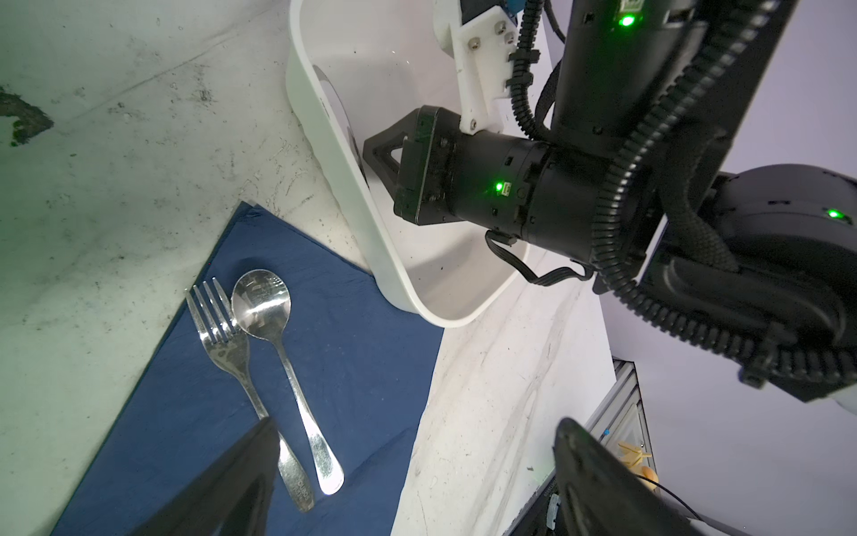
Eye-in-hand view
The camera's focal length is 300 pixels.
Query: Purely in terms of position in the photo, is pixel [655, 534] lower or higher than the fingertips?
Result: lower
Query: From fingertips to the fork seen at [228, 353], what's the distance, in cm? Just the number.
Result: 15.9
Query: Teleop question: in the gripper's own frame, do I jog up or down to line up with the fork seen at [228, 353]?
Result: down
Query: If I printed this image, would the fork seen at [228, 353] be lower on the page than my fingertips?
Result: no
